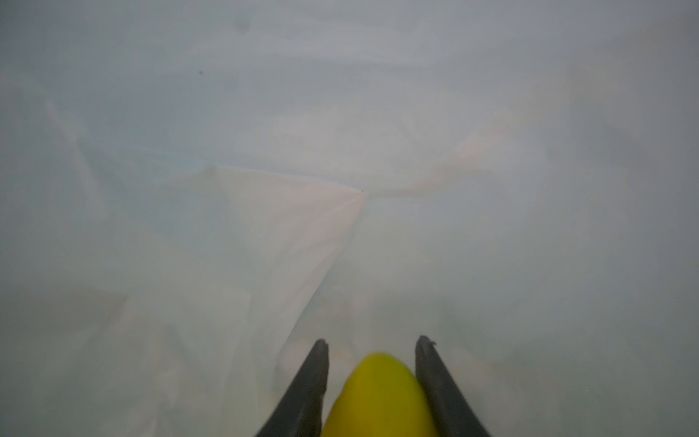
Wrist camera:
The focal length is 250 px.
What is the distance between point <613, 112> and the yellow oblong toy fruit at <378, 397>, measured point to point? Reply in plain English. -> From point <613, 112> to the yellow oblong toy fruit at <378, 397> it is 25.2 cm.
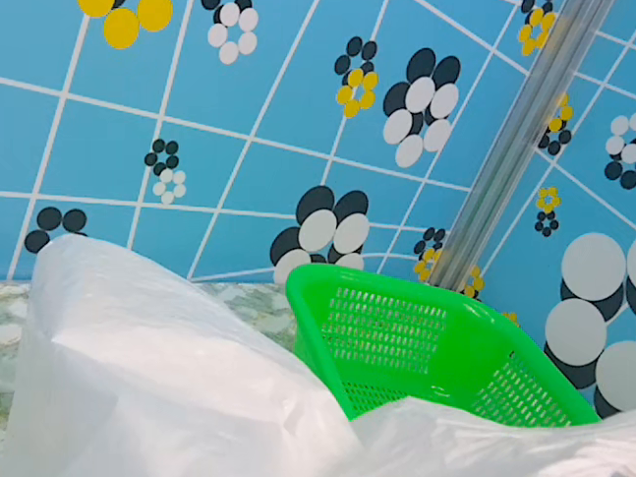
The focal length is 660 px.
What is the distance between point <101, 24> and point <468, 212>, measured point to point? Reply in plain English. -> From point <101, 24> to point <468, 212> it is 57.7 cm.
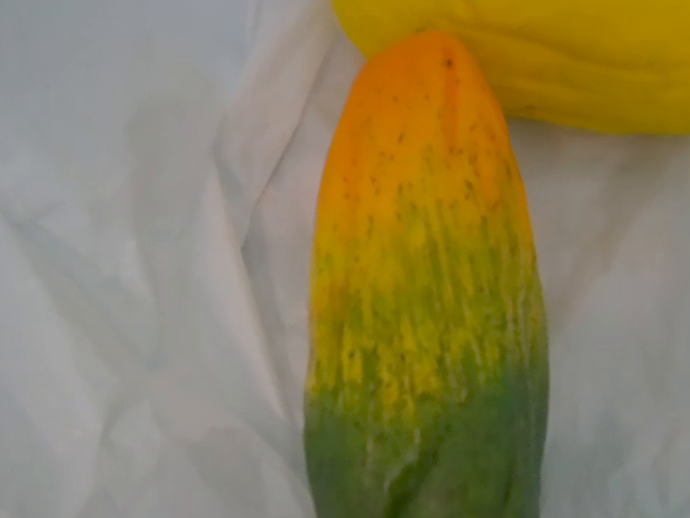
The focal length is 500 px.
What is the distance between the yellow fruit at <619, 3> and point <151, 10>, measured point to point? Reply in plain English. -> From the yellow fruit at <619, 3> to point <151, 10> it is 14.0 cm.
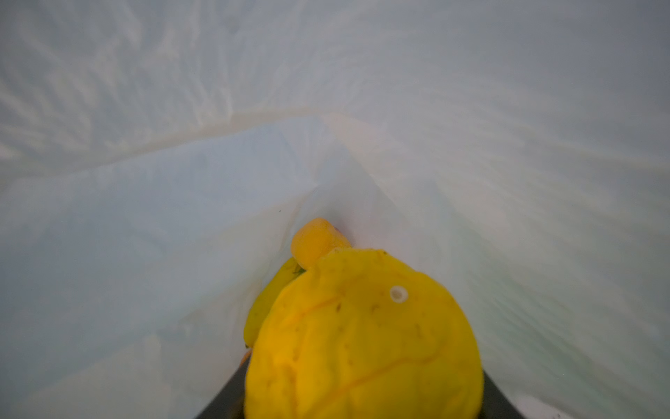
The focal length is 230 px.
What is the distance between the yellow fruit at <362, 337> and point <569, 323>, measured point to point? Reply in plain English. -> From the yellow fruit at <362, 337> to point <569, 323> it is 20.3 cm.
